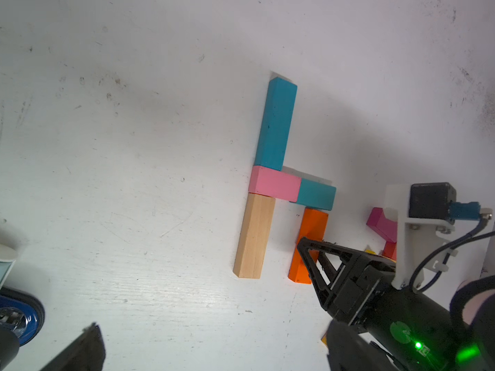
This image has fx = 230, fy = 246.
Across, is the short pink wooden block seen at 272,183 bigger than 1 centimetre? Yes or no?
yes
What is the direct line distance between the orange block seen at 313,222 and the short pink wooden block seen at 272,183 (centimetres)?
I'd say 8.4 centimetres.
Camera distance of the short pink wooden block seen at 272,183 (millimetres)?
About 259 millimetres.
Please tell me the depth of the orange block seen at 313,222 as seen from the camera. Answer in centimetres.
Around 29.7 centimetres.
